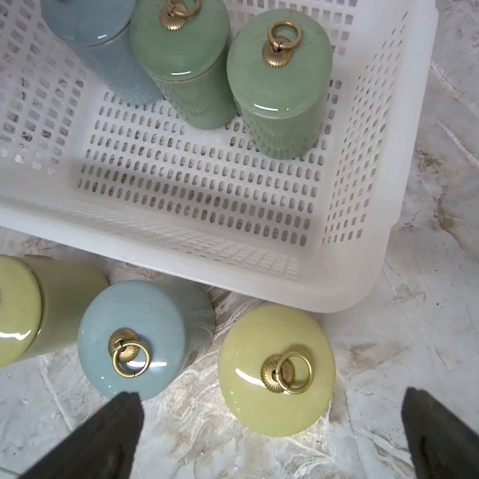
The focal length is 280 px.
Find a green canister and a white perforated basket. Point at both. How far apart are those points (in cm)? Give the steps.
Green canister: at (178, 33), depth ≈ 20.5 cm
White perforated basket: at (32, 152), depth ≈ 26.4 cm
Difference across the image ≈ 17.1 cm
Depth difference = 26.4 − 20.5 = 5.9 cm
Total distance = √(difference across the image² + depth difference²) = √(17.1² + 5.9²) = 18.1 cm
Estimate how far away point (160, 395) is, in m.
0.273
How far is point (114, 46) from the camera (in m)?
0.227
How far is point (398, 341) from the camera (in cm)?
26.4
